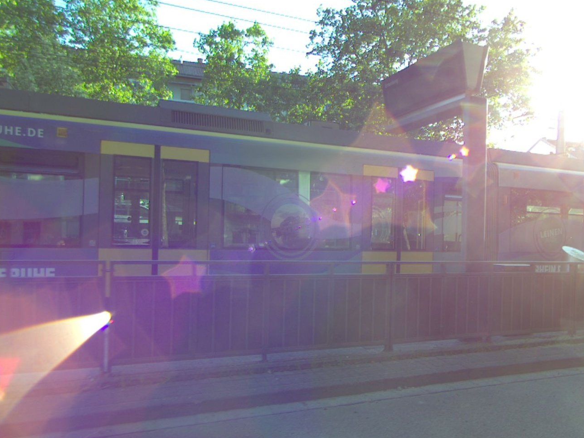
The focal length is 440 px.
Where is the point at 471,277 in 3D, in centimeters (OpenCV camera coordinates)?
(212, 67, 530)

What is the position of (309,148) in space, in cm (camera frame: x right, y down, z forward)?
(28, -111, 737)

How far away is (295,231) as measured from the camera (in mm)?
7230

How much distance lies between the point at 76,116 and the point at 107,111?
0.45 m

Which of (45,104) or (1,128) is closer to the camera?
(1,128)

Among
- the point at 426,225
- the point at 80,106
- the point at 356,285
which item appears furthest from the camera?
the point at 426,225

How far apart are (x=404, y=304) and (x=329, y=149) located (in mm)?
3391

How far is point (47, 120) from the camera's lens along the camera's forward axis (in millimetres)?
5890

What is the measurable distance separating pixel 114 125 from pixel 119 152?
14.2 inches

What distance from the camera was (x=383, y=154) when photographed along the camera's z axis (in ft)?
26.1

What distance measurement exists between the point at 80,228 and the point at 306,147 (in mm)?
3632

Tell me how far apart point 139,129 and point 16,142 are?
1558 millimetres

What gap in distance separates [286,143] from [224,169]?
1.12 metres

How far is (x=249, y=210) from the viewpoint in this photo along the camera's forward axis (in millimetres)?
6958

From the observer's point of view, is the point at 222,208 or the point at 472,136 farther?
the point at 222,208

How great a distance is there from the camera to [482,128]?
17.5 ft

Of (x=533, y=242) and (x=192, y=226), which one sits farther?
(x=533, y=242)

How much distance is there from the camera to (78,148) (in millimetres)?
6034

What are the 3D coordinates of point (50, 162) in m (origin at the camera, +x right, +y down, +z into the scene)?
(-3.24, -0.73, 5.90)

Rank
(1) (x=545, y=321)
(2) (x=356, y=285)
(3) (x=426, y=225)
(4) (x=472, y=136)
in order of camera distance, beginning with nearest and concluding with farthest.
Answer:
(2) (x=356, y=285)
(4) (x=472, y=136)
(1) (x=545, y=321)
(3) (x=426, y=225)

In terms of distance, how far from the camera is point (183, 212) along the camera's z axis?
6562 millimetres

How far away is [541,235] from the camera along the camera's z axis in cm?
948

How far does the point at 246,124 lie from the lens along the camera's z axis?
282 inches
